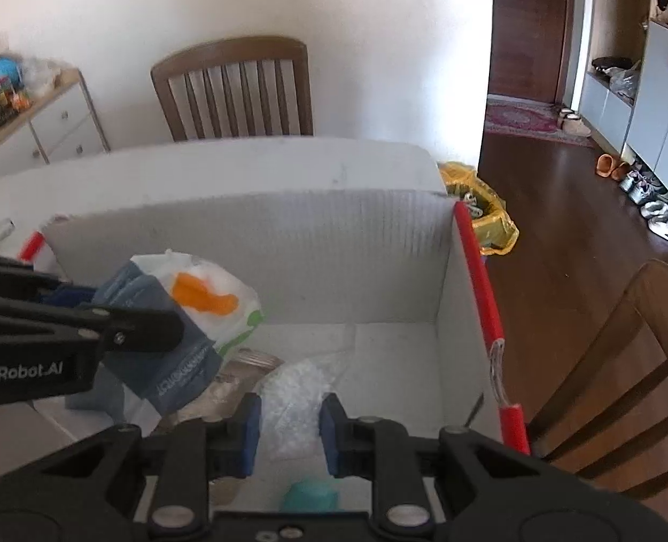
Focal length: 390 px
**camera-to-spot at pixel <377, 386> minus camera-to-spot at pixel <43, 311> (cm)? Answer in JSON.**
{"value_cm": 15.0}

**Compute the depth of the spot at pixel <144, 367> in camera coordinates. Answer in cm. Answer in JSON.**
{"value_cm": 16.2}

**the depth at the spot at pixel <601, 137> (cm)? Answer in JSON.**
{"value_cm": 205.6}

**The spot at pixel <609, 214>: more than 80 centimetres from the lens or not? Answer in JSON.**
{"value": true}

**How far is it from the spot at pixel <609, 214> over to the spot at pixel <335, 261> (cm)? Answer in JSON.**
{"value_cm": 199.6}

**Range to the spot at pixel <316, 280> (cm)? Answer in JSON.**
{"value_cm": 25.7}

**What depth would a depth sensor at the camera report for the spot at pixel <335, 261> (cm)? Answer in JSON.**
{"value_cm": 24.6}

